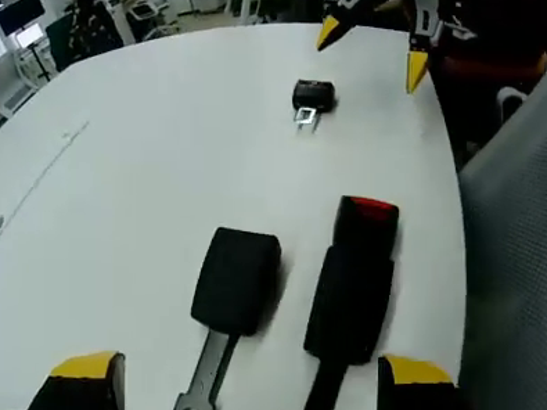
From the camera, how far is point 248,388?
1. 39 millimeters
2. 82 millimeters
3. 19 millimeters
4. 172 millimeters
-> 4
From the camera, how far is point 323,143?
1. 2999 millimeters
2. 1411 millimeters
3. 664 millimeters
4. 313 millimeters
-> 4
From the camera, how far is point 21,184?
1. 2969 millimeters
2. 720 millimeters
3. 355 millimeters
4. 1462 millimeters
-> 3
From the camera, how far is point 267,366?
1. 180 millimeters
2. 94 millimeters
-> 1
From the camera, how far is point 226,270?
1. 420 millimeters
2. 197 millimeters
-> 2
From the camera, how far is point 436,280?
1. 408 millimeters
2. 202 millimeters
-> 2
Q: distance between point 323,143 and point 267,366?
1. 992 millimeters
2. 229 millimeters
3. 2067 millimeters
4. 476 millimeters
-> 2
